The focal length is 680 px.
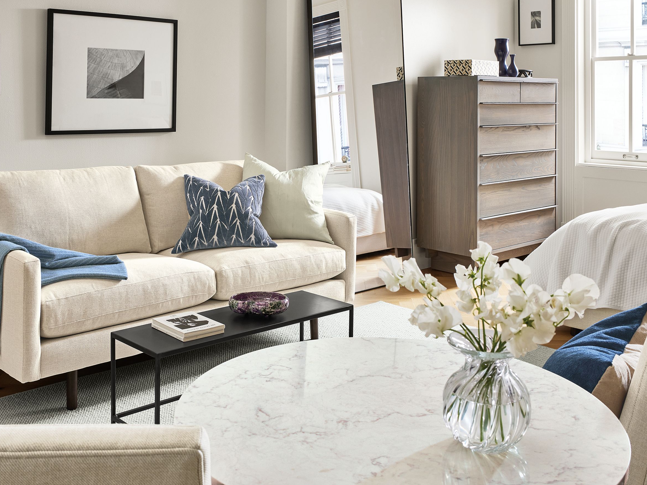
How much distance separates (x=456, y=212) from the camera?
16.1ft

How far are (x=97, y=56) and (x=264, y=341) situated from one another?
5.86 feet

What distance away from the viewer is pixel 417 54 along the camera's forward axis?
502 centimetres

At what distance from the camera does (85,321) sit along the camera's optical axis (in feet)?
8.81

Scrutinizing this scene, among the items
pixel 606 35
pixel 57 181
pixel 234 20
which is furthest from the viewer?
pixel 606 35

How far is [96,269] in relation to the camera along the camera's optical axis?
9.22 feet

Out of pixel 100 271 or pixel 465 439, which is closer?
pixel 465 439

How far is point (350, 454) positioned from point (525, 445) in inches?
13.0

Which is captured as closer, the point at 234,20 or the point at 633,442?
the point at 633,442

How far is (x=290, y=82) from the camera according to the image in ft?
14.8

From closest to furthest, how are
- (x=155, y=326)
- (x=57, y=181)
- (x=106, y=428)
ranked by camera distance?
(x=106, y=428) → (x=155, y=326) → (x=57, y=181)

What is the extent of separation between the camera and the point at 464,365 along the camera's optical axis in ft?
4.18

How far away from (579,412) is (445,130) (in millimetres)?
3681

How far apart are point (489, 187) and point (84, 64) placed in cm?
284

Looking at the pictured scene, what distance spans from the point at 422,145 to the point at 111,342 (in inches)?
126

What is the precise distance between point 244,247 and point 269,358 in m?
1.75

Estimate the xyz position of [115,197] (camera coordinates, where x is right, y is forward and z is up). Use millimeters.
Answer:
(-1065, 3422, 232)

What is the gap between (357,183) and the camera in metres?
4.67

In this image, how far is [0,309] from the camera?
261 cm

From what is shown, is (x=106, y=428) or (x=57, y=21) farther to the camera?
(x=57, y=21)

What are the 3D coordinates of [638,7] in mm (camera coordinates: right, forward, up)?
(2406, 5332, 1805)

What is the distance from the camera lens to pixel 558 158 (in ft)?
18.9

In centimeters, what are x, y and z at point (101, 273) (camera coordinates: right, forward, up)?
(-92, 276, -13)
